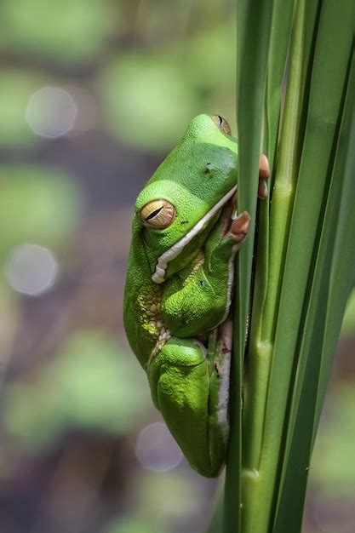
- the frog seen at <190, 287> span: 70 mm
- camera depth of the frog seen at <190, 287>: 226 mm
